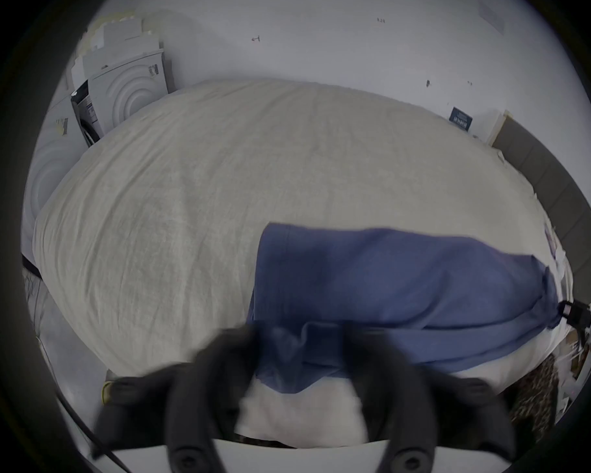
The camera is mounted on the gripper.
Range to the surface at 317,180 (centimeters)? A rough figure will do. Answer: ~22 centimeters.
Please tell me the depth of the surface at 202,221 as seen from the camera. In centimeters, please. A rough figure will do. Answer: ~18 centimeters.
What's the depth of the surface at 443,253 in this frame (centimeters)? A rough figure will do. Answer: ~16 centimeters.
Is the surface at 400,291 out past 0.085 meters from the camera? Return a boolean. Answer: True
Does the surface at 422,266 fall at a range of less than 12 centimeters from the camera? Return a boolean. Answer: False
